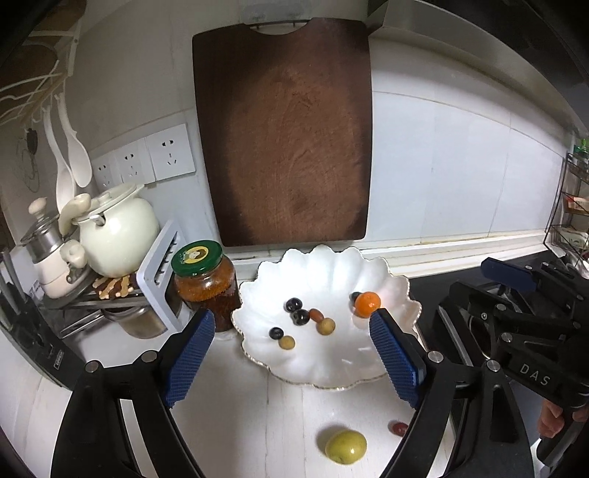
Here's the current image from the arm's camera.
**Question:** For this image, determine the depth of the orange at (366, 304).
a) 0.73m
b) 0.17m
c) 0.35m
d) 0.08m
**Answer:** c

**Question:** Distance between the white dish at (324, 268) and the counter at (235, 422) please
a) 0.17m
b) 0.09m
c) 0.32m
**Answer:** c

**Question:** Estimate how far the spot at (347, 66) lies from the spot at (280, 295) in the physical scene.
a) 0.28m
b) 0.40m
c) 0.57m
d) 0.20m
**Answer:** b

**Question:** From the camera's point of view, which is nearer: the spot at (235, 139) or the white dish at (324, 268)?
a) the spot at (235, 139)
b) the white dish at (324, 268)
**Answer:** a

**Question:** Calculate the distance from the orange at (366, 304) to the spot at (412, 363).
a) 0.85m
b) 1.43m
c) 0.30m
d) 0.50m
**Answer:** c

